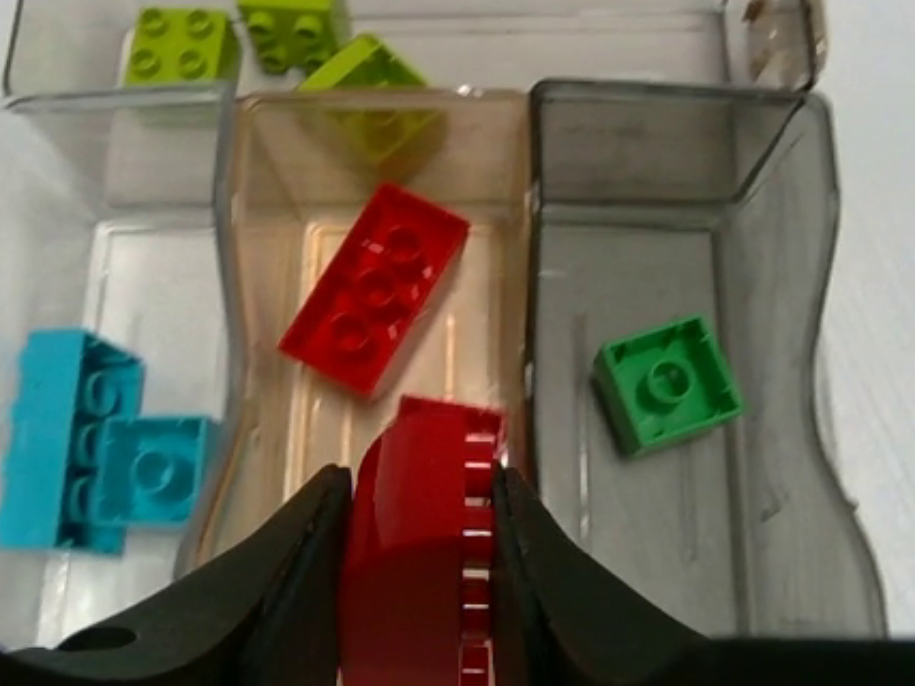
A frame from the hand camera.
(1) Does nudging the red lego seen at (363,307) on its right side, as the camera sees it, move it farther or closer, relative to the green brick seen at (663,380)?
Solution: farther
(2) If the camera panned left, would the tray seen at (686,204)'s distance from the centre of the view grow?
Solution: yes
